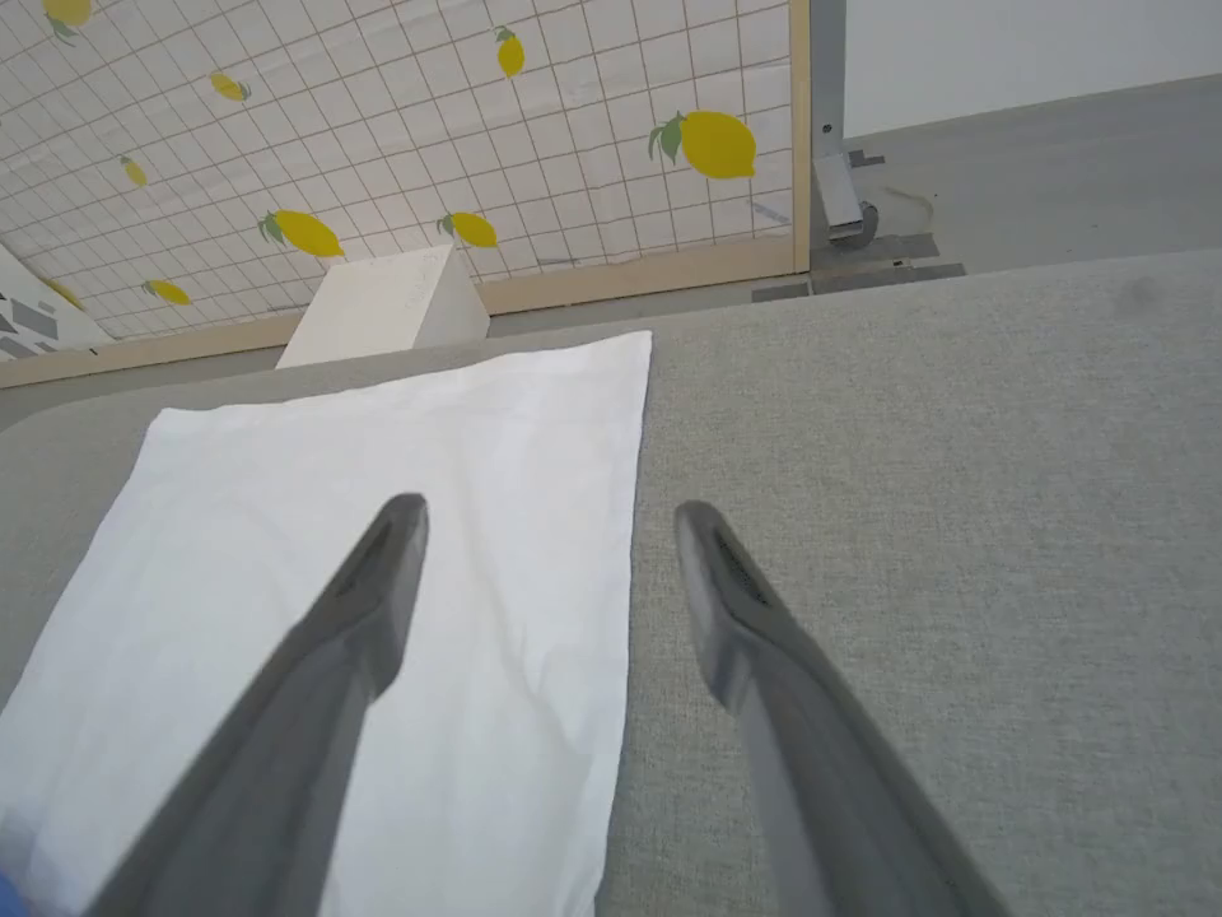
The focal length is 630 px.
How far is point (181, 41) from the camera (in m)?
0.736
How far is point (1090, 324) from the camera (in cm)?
26.8
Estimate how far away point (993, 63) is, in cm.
75.5
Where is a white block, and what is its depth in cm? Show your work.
Position in the image: (393, 303)
Edges: (302, 315), (475, 291)
Size in the image = sqrt((475 - 302)^2 + (315 - 291)^2) = 175 px
Actual size ≈ 25.8 cm
Distance from the camera = focal length * actual size / size in the image = 630 * 25.8 / 175 = 92.9 cm
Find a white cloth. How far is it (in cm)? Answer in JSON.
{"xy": [507, 434], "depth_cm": 32.7}
